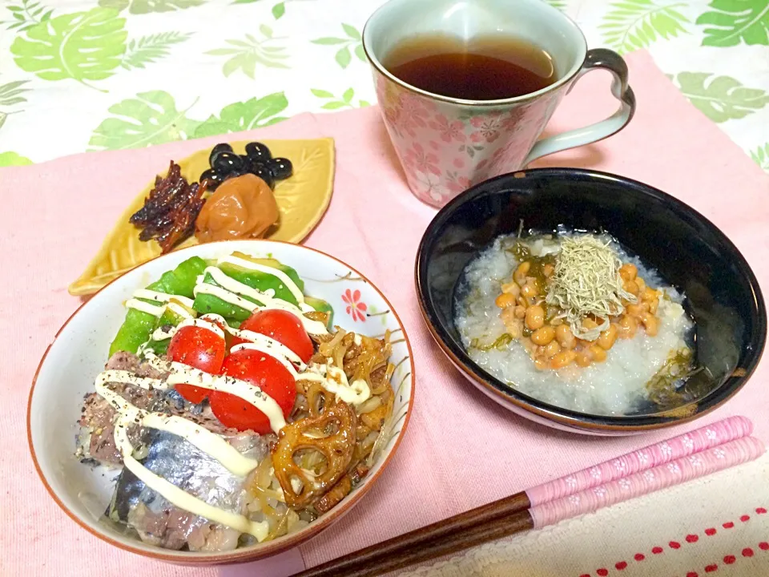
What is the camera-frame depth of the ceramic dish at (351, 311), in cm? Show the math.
Opposite edges: (26, 403), (413, 403)
Physical size parallel to the image plane ≈ 13.0 cm
Size in the image = 413 - 26 = 387 px
Focal length ≈ 620 px
Depth = focal length * physical size / size in the image = 620 * 13.0 / 387 = 20.8 cm
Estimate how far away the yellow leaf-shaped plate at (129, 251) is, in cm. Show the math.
Opposite edges: (69, 291), (332, 139)
Physical size parallel to the image plane ≈ 13.7 cm
Size in the image = sqrt((332 - 69)^2 + (291 - 139)^2) = 304 px
Depth = focal length * physical size / size in the image = 620 * 13.7 / 304 = 27.9 cm
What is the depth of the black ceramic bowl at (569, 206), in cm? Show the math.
Opposite edges: (417, 296), (763, 298)
Physical size parallel to the image plane ≈ 13.0 cm
Size in the image = sqrt((763 - 417)^2 + (298 - 296)^2) = 346 px
Depth = focal length * physical size / size in the image = 620 * 13.0 / 346 = 23.3 cm
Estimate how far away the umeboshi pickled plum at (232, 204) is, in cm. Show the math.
Opposite edges: (197, 217), (279, 217)
Physical size parallel to the image plane ≈ 3.5 cm
Size in the image = 279 - 197 = 82 px
Depth = focal length * physical size / size in the image = 620 * 3.5 / 82 = 26.5 cm
